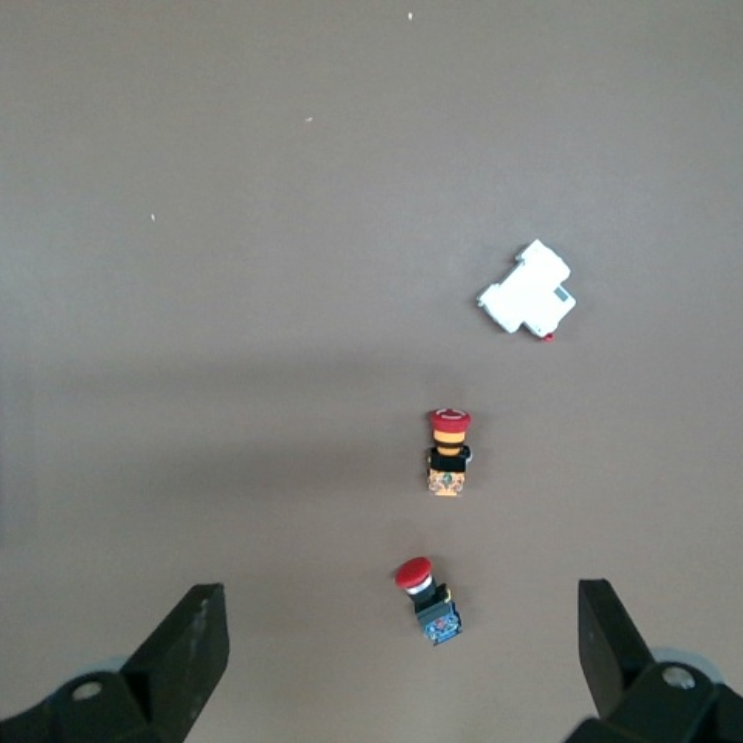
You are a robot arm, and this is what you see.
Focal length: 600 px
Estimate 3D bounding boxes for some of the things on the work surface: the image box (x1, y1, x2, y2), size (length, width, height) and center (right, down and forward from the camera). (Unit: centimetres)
- toy figurine: [395, 557, 461, 645], [8.1, 3.8, 2.9], [5.7, 22.2, 58.4] cm

